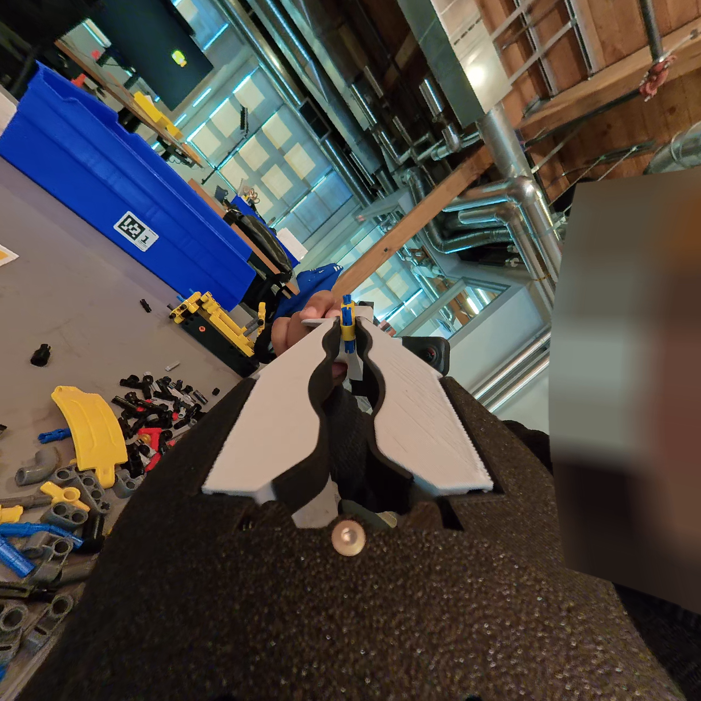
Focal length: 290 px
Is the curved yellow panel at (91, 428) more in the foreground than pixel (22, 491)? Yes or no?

no

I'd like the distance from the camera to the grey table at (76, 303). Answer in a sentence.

The grey table at (76, 303) is at a depth of 24.7cm.

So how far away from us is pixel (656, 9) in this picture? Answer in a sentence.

The depth of pixel (656, 9) is 175.7cm.

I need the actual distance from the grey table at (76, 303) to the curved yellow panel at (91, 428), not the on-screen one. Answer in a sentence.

From the grey table at (76, 303) to the curved yellow panel at (91, 428) it is 14.4cm.

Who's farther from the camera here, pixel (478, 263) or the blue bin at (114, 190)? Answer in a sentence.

Between pixel (478, 263) and the blue bin at (114, 190), the greater distance from the camera belongs to pixel (478, 263).

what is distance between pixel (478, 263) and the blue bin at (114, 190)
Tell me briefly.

Straight-line distance, pixel (478, 263) to the blue bin at (114, 190): 437.8cm.

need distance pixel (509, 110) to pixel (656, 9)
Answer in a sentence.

The distance separating pixel (509, 110) and pixel (656, 9) is roughly 101.1cm.

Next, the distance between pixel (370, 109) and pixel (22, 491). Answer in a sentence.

The direct distance between pixel (370, 109) and pixel (22, 491) works out to 503.2cm.

